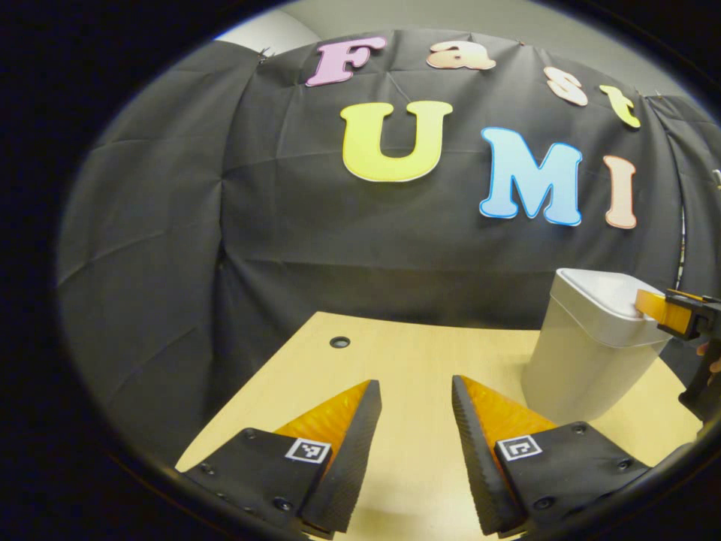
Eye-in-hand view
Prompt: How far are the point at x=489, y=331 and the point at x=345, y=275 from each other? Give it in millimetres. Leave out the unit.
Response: 522

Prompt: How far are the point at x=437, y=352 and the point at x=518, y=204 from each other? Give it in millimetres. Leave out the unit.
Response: 560

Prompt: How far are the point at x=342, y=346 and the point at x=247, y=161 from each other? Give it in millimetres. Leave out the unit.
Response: 823

